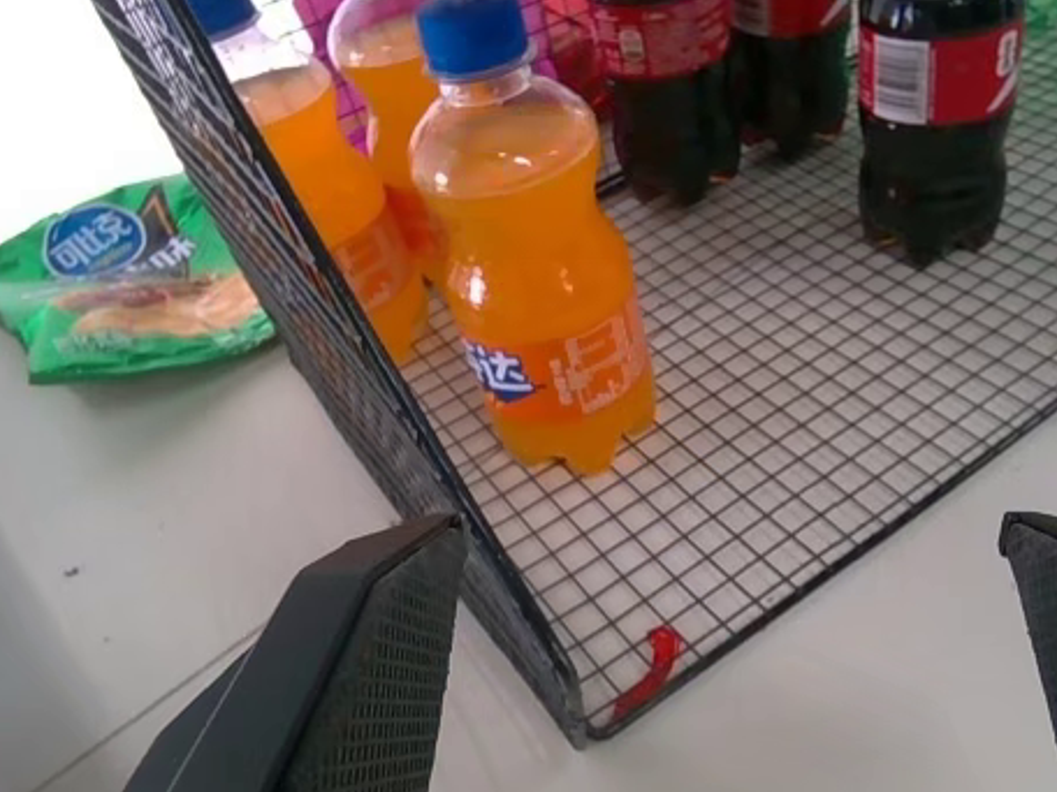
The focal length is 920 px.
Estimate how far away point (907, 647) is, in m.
0.257
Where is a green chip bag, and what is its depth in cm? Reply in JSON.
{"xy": [124, 286], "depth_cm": 44.9}
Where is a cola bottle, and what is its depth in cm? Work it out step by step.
Location: (942, 3)
Edges: (858, 77), (1016, 81)
Size in pixels = sqrt((1016 - 858)^2 + (81 - 77)^2) = 158 px
Actual size ≈ 5.7 cm
Distance from the camera = focal length * actual size / size in pixels = 920 * 5.7 / 158 = 33.2 cm
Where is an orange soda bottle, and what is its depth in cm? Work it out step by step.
Location: (541, 286)
Edges: (447, 251), (602, 211)
Size in pixels = sqrt((602 - 447)^2 + (251 - 211)^2) = 160 px
Actual size ≈ 4.9 cm
Distance from the camera = focal length * actual size / size in pixels = 920 * 4.9 / 160 = 28.2 cm
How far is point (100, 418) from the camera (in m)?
0.413
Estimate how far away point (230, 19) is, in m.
0.297
